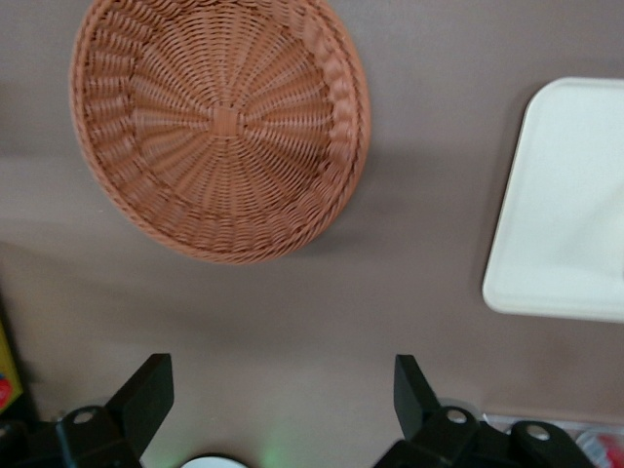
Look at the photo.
Guess how far the surface at x=250, y=414 is from the lens. A rough figure will do. 23 inches
Could you estimate how far the bare basket at x=219, y=122 is from the camera? A rough figure will do. 16 inches
Locate any tray and estimate the distance from the camera (inches). x=565, y=210, 16 inches
